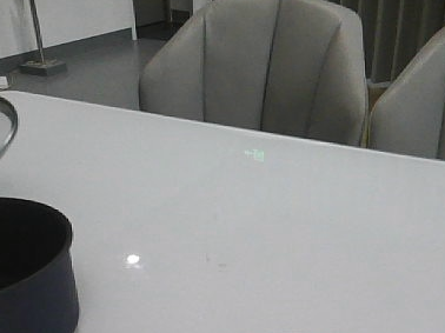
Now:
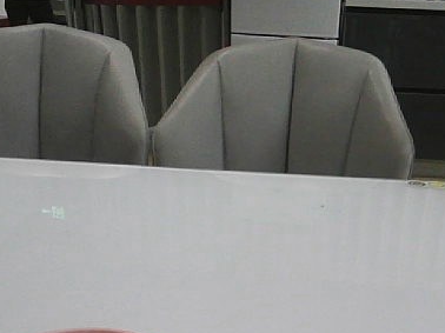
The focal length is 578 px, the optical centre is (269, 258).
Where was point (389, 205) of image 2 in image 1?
out of view
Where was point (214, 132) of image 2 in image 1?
[434, 112]
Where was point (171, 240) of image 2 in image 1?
[381, 238]
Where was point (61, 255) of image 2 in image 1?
[279, 240]
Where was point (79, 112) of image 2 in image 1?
[302, 82]
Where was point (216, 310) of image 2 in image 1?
[420, 325]
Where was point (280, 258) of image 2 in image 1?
out of view
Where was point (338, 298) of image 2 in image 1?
out of view
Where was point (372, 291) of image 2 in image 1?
out of view
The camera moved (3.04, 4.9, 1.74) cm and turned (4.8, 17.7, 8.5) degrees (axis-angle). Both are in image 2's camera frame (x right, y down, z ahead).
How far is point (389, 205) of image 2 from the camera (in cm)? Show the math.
Match in image 1: out of view, so can't triangulate
Depth by eye ≈ 77.0 cm
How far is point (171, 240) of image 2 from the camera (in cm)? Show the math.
Match in image 1: (381, 238)
Lens distortion: small
Corrected for the turn = (381, 238) rotated by (-4.8, -17.7, -8.5) degrees = (201, 284)
Shift in y = 284 - 240 = 44 px
Pixels from centre = 284 - 258 = 26 px
Depth = (focal length × move down - pixels from centre × move ahead) / shift = (578 × 4.9 - 26 × 1.74) / 44 = (2832.2 - 45.24) / 44 = 2786.96 / 44 = 63.3 cm
